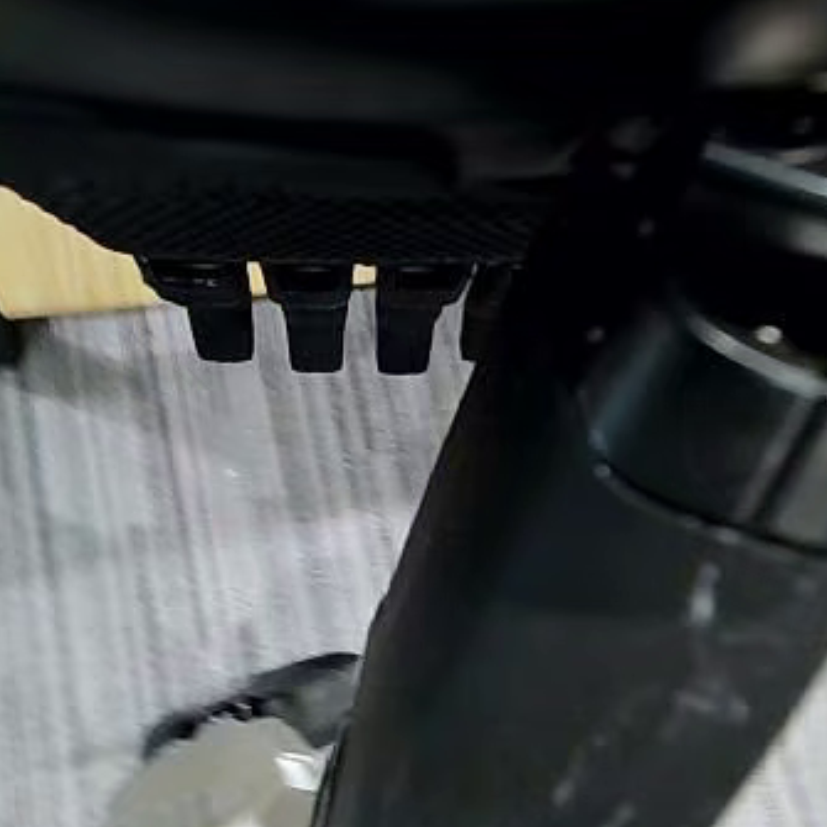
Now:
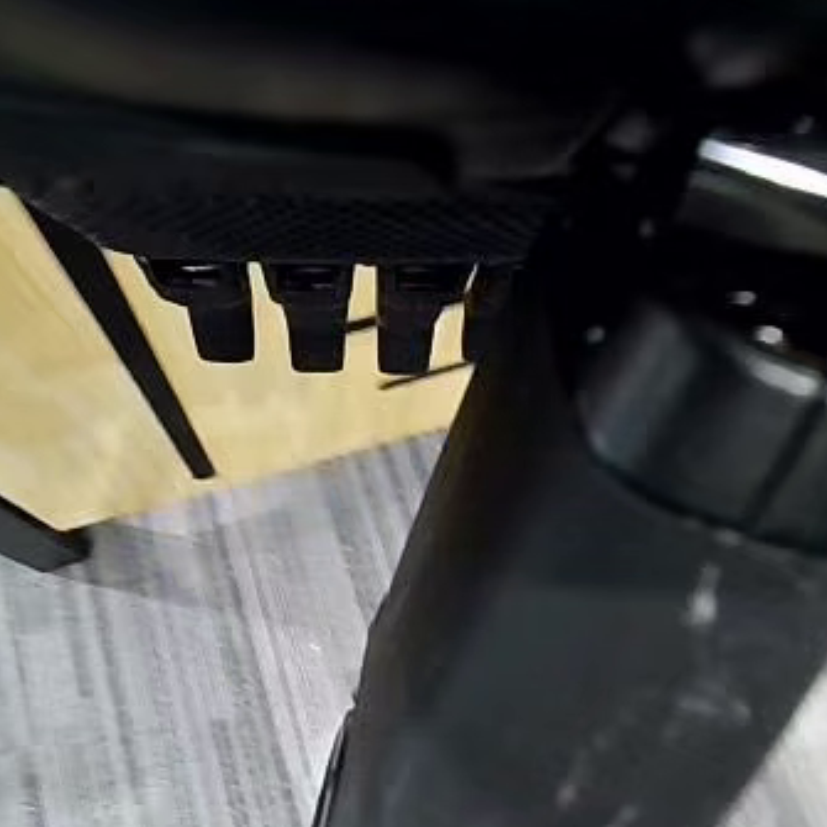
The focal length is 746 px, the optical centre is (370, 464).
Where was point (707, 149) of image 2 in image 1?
on the gripper
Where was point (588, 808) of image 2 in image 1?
on the gripper
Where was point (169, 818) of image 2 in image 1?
[81, 607]
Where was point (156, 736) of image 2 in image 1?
[76, 534]
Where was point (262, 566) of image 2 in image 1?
[192, 396]
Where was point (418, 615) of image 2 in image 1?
on the gripper
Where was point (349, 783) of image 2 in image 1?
on the gripper
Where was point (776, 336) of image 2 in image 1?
on the gripper
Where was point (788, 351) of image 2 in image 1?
on the gripper
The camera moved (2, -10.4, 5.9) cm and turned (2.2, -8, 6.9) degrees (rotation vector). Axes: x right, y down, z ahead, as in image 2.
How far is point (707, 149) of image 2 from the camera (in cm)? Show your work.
In image 1: it moves with the camera, so can't triangulate
Depth by eye ≈ 5.3 cm
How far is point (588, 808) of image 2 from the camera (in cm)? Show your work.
In image 1: it moves with the camera, so can't triangulate
Depth by eye ≈ 7.0 cm
